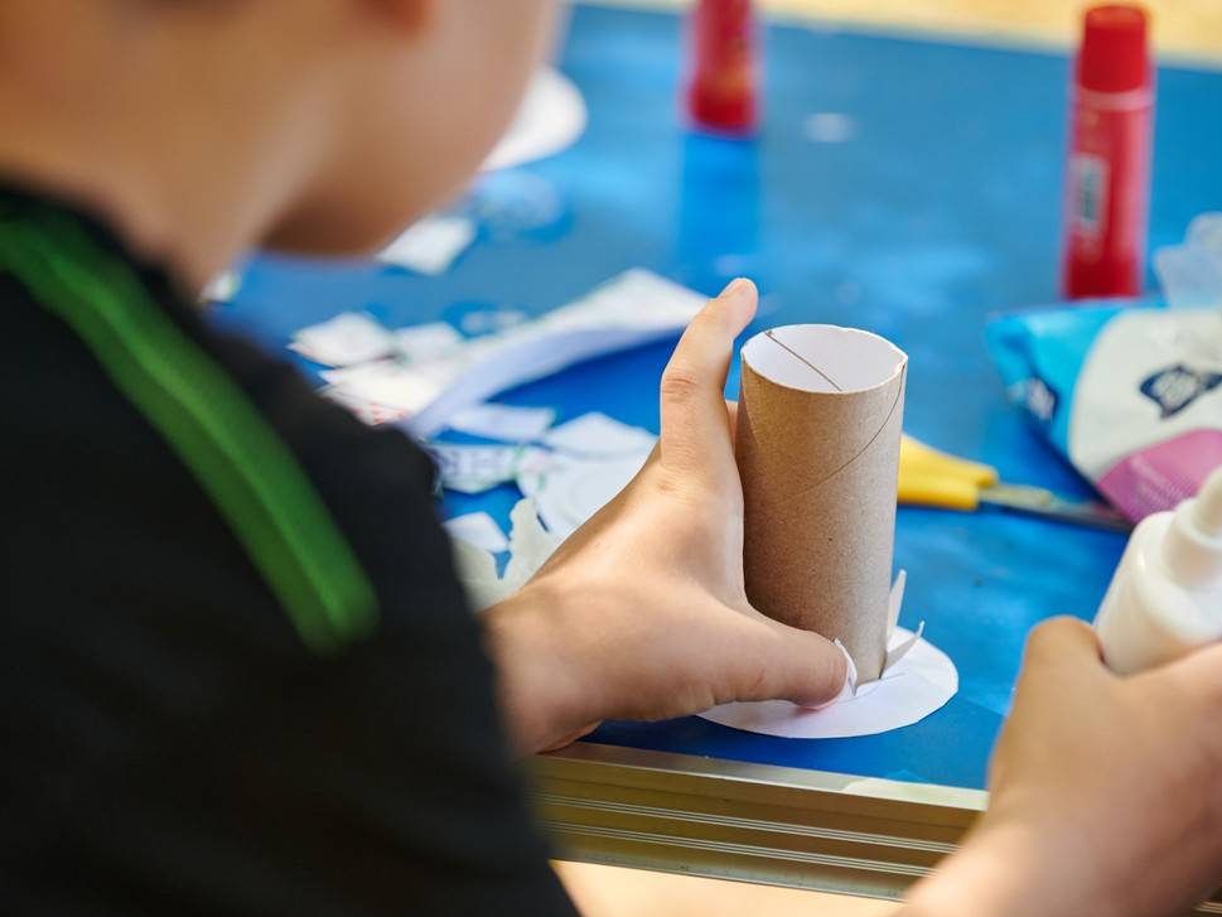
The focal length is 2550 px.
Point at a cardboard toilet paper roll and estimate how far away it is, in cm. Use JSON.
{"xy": [822, 481], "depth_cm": 68.1}
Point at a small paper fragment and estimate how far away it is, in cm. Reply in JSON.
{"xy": [863, 706], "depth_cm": 70.3}
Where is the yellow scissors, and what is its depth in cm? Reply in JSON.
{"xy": [985, 488], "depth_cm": 80.7}
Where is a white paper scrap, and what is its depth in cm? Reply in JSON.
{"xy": [558, 341], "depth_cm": 86.5}
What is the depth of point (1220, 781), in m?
0.60
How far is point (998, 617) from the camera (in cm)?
74.6
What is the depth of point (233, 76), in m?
0.51
